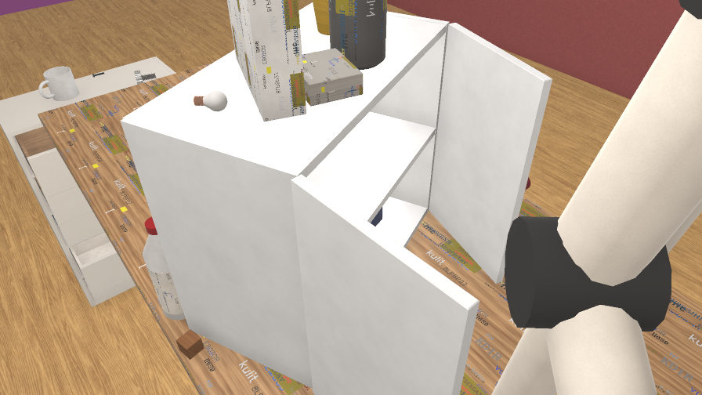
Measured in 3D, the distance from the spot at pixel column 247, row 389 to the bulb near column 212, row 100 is 438 mm.
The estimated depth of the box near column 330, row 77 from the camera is 647 mm.
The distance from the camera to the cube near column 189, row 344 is 826 mm.
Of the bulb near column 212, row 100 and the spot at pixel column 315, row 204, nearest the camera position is the spot at pixel column 315, row 204.
